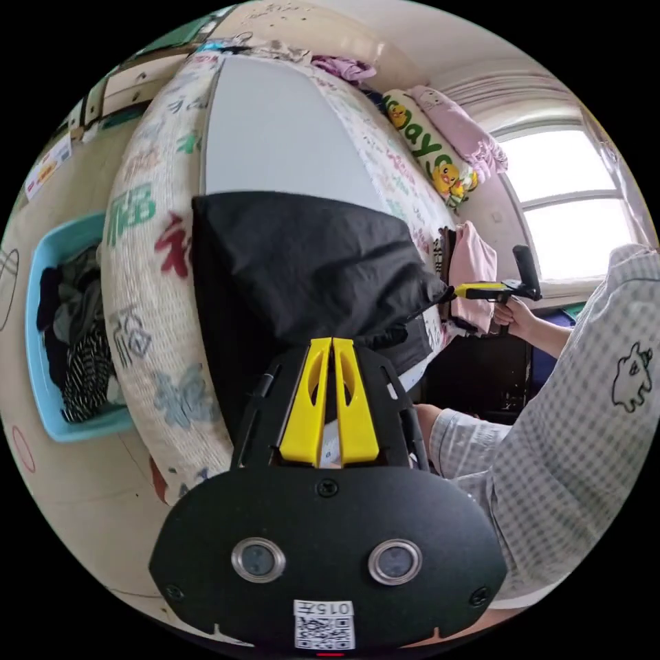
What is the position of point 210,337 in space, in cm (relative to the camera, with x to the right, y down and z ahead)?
(-15.3, 0.1, 21.5)

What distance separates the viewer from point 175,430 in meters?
0.17

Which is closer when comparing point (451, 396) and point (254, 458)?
point (254, 458)

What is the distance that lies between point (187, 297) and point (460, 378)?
154.0cm

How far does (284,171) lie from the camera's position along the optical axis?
11.41 inches

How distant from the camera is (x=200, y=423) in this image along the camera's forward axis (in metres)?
0.20

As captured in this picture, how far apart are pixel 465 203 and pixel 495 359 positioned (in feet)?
4.31

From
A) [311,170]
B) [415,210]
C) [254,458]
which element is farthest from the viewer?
[415,210]

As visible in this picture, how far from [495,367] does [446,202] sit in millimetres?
1254

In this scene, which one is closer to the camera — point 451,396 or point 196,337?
point 196,337

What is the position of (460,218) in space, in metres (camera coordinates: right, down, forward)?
(1.132, -1.034, 1.279)

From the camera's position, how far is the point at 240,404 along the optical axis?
0.22 metres

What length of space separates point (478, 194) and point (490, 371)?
4.685ft

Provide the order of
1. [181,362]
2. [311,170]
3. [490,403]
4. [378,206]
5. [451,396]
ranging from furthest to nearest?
[451,396] > [490,403] > [378,206] > [311,170] > [181,362]

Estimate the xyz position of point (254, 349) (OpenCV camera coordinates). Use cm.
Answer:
(-9.8, 1.6, 23.6)

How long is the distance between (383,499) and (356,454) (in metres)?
0.02

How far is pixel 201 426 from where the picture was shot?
0.645ft

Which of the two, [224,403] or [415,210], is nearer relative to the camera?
[224,403]

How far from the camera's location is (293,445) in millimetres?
63

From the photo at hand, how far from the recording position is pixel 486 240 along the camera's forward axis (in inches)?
46.79

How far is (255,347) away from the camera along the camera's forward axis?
236 millimetres

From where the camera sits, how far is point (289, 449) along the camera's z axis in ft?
0.20

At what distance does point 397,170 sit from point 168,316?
0.95 m
